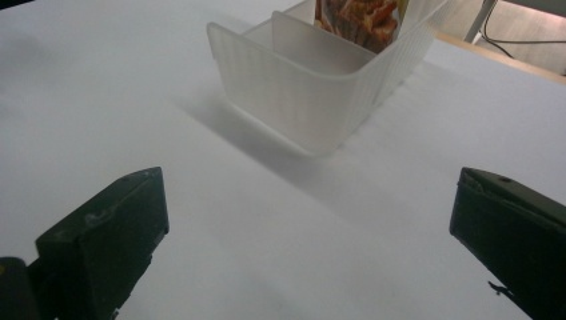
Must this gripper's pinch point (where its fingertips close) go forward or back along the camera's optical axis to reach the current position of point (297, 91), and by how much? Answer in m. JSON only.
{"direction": "forward", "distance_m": 0.090}

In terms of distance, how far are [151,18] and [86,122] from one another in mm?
202

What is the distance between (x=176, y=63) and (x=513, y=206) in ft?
1.15

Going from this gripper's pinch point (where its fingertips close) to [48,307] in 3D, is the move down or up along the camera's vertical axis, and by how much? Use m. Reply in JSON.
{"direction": "down", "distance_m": 0.021}

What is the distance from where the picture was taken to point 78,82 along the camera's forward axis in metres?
0.32

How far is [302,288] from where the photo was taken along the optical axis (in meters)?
0.19

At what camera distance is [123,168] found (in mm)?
249

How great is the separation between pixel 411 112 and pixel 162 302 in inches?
10.79

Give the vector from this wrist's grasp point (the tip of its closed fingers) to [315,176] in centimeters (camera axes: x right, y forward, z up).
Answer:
(1.9, 13.3, -0.8)

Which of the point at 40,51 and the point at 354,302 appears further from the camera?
the point at 40,51

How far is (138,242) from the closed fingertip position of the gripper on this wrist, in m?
0.06

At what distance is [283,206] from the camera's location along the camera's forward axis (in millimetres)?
229

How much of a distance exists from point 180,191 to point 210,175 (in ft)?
0.09

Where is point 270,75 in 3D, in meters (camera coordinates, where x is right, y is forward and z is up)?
(-0.009, 0.210, 0.061)

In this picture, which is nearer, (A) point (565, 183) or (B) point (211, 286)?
(B) point (211, 286)

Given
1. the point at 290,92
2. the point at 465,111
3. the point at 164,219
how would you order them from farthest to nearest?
1. the point at 465,111
2. the point at 290,92
3. the point at 164,219

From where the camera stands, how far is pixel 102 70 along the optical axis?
33.1cm

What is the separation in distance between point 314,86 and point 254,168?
0.10 meters

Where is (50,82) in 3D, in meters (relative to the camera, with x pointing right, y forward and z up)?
(-0.256, 0.317, 0.086)

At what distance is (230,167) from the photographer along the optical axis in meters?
0.25

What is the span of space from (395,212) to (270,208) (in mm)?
98

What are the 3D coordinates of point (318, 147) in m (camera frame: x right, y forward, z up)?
(0.030, 0.244, 0.010)

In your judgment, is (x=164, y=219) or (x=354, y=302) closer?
(x=164, y=219)

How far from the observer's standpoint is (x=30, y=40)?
364 millimetres

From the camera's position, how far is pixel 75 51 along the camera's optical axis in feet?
1.15

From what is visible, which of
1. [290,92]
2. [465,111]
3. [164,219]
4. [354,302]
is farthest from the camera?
[465,111]

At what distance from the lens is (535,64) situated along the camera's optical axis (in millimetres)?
1513
